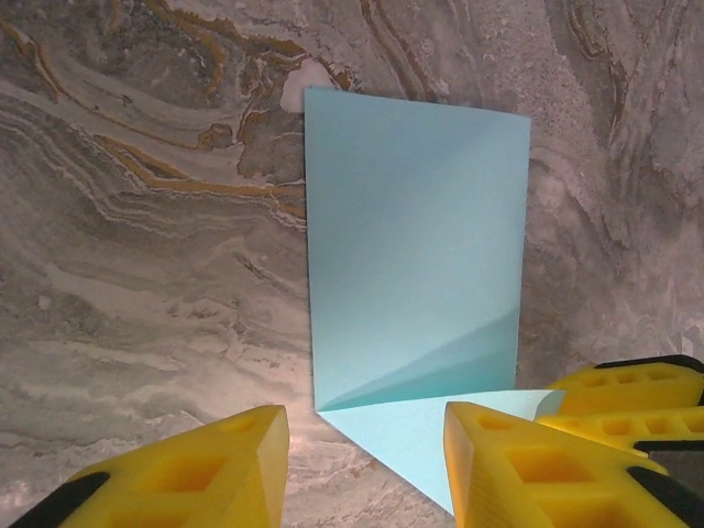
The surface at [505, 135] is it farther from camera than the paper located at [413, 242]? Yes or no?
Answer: yes
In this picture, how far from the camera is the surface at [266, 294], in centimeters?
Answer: 12.7 centimeters
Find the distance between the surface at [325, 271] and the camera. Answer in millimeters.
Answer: 138 millimeters
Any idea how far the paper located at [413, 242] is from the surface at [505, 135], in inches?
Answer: 2.7 inches
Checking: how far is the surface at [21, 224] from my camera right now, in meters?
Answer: 0.092 meters
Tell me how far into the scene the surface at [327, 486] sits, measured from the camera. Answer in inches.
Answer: 5.7 inches
